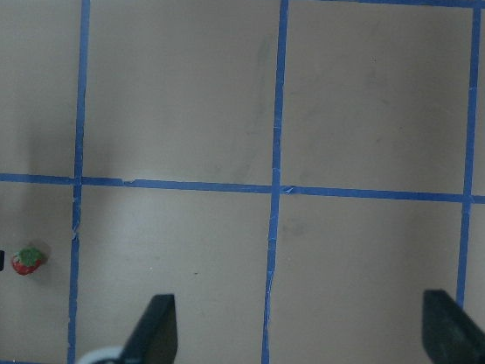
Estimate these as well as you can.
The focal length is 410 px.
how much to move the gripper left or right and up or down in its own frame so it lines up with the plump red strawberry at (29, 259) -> Left: 0.297 m, down: 0.099 m.
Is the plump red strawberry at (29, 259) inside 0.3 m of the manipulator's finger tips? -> No.
